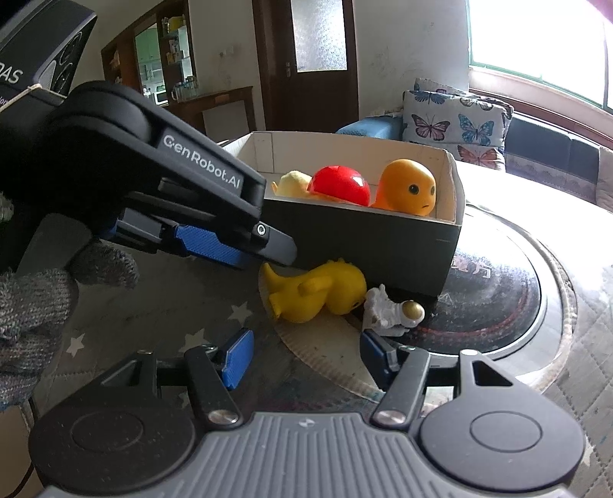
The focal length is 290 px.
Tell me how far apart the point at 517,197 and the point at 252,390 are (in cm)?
45.7

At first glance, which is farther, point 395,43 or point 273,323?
point 395,43

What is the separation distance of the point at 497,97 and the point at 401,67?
79.6 cm

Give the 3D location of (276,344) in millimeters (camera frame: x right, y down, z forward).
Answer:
(-21, 54, 191)

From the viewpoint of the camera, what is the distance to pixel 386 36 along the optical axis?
139.2 cm

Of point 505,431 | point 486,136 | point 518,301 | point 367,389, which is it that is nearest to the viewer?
point 505,431

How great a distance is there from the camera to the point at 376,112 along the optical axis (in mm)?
1578

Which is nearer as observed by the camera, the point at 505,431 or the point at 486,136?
the point at 505,431

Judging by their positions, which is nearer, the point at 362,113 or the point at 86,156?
the point at 86,156

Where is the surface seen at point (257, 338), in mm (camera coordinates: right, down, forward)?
(-34, 52, 196)

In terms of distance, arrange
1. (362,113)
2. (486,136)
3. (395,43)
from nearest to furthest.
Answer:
(486,136), (395,43), (362,113)

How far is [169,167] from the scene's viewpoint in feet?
0.25

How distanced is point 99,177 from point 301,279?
0.14 m

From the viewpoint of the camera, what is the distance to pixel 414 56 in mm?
1398

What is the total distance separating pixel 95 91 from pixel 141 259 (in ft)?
0.88

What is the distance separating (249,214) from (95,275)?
0.240 feet

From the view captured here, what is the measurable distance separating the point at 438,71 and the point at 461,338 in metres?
1.93

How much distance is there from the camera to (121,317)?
0.714ft

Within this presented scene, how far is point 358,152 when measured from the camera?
0.35m

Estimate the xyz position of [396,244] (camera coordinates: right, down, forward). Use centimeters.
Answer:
(6.5, -1.5, 19.9)

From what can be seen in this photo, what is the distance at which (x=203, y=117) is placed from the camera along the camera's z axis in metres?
2.48

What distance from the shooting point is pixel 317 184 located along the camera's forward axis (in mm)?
226

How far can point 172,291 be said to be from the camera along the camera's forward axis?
0.788 feet
